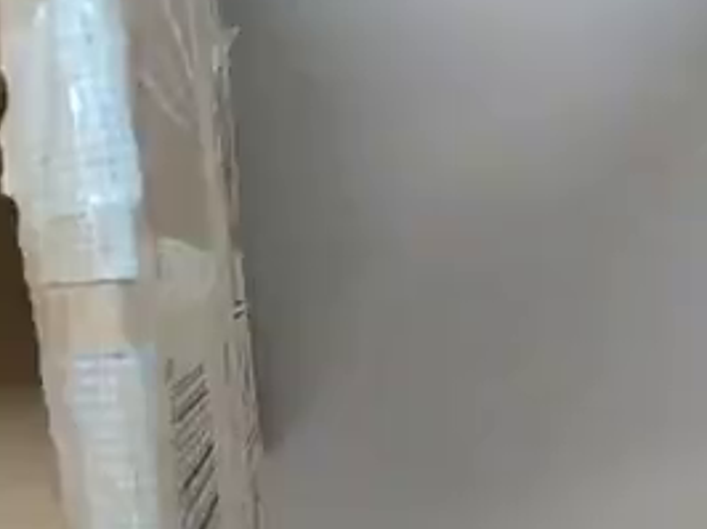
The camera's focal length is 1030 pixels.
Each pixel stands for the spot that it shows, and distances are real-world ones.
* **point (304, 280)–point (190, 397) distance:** 21.6 cm.
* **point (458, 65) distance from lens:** 36.0 cm.
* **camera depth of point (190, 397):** 13.4 cm.
